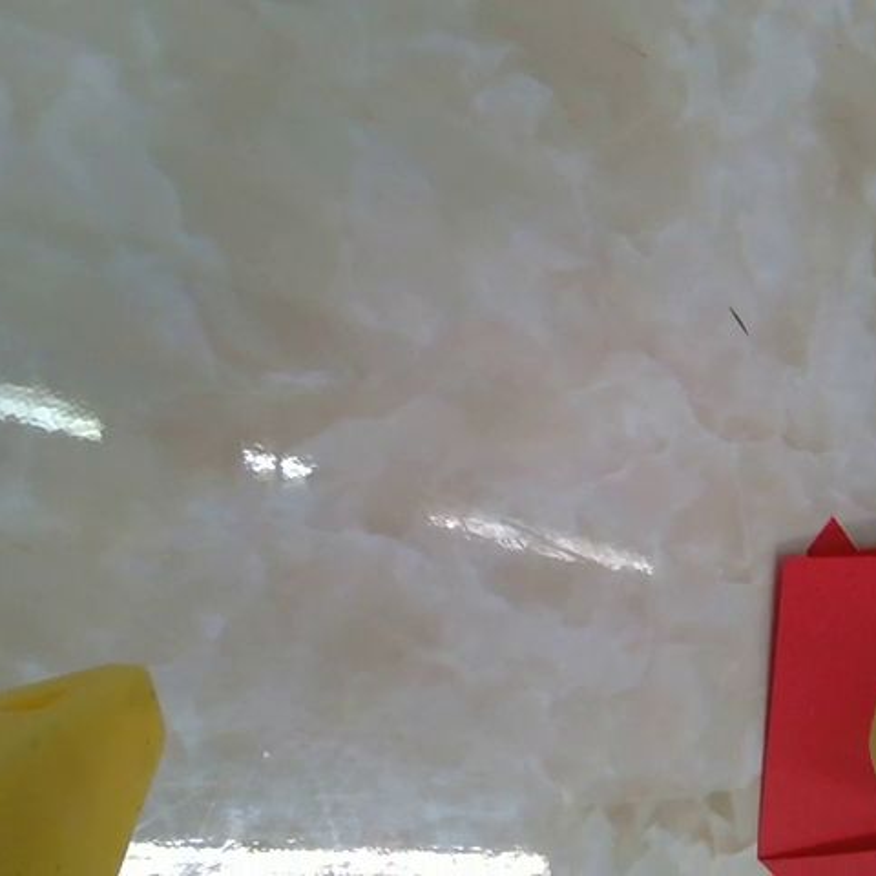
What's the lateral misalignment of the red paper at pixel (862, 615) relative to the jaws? Around 4 inches right.
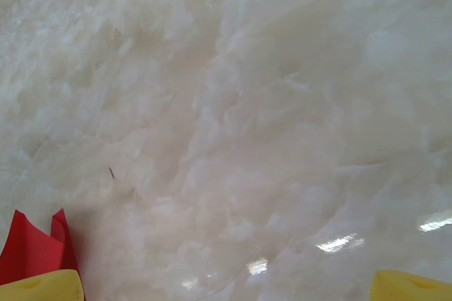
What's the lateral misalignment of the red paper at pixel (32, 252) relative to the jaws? Around 6 inches left.
